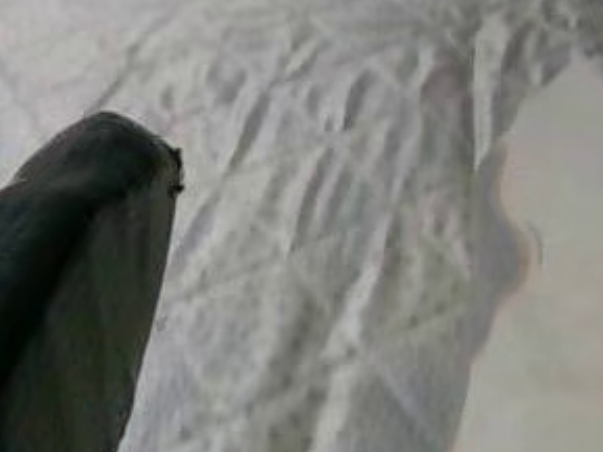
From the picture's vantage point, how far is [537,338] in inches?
15.41

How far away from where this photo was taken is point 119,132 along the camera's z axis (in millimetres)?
92

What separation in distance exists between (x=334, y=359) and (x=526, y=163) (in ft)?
0.565

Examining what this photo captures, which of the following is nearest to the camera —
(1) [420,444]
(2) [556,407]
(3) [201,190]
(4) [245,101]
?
(2) [556,407]

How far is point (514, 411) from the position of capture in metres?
0.373

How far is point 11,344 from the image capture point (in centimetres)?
6.6

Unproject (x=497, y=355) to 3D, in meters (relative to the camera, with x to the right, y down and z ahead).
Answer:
(0.093, 0.061, 0.405)

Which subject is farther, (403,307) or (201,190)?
(201,190)

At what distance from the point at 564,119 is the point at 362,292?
0.587ft

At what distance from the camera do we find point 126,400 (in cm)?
9.5

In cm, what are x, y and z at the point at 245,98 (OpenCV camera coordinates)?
(-4.9, -11.3, 75.6)

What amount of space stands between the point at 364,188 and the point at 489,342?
26.3 centimetres

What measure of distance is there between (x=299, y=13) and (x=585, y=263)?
0.528 metres

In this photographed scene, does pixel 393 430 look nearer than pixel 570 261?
No

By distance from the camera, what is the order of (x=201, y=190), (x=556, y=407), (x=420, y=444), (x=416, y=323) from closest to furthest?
1. (x=556, y=407)
2. (x=420, y=444)
3. (x=416, y=323)
4. (x=201, y=190)

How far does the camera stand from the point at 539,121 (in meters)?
0.563

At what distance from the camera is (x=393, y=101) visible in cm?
73.9

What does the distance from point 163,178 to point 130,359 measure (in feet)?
0.064

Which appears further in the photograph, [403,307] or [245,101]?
[245,101]

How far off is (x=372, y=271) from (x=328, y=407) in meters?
0.111

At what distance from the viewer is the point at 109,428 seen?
0.090 meters

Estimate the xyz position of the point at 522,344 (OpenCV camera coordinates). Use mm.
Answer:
(102, 55, 395)

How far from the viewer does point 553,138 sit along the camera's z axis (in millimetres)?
521
